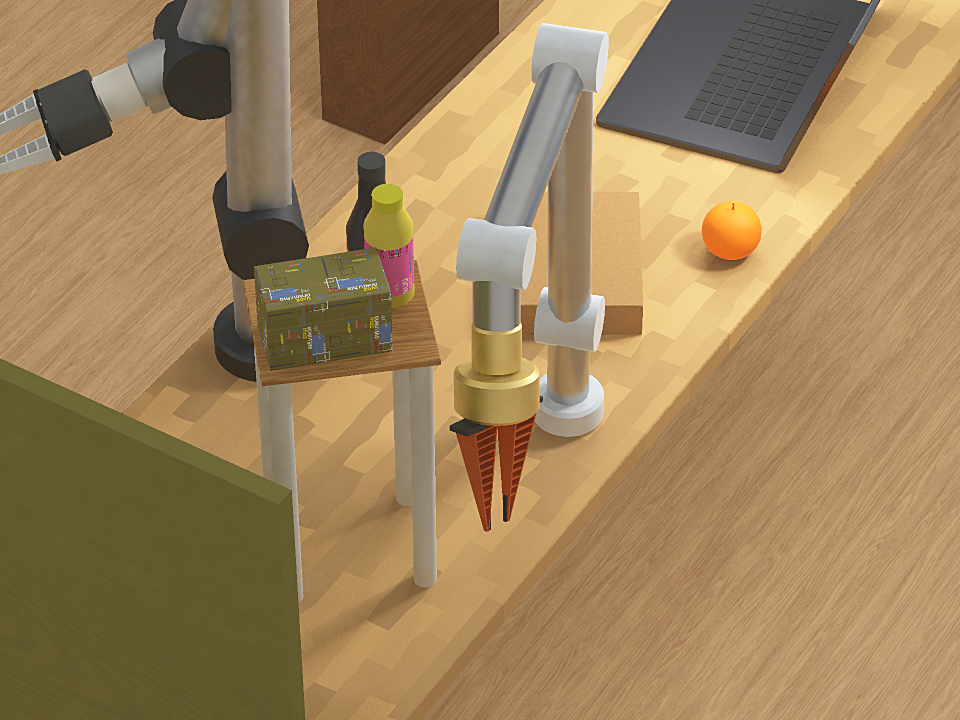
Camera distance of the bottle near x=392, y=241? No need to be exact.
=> Estimated at 3.1 meters.
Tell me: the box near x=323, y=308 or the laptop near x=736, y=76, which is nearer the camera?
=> It's the box.
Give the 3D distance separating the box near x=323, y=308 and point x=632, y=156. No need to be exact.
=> Looks like 0.9 meters.
